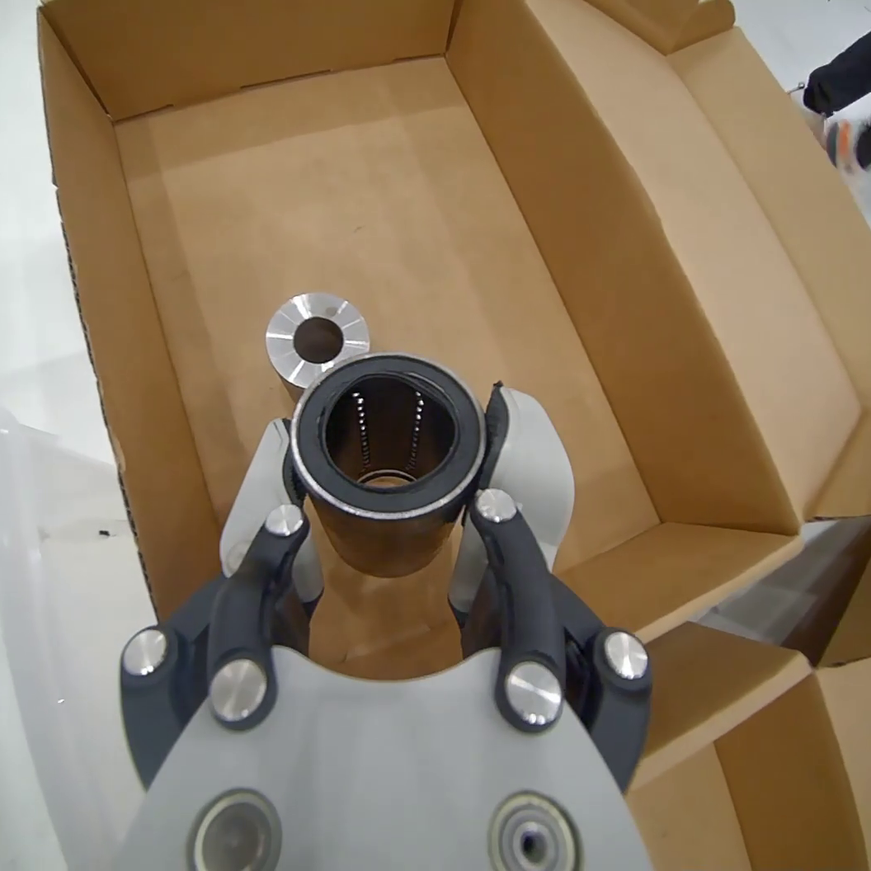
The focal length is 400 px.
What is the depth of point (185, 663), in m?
0.067
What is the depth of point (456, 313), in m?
0.202
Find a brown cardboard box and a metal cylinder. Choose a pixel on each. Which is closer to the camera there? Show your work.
Brown cardboard box: at (539, 200), depth: about 20.1 cm
Metal cylinder: at (401, 506), depth: about 9.5 cm
Comparison: 9.5 < 20.1
Answer: metal cylinder
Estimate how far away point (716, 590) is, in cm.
12.2
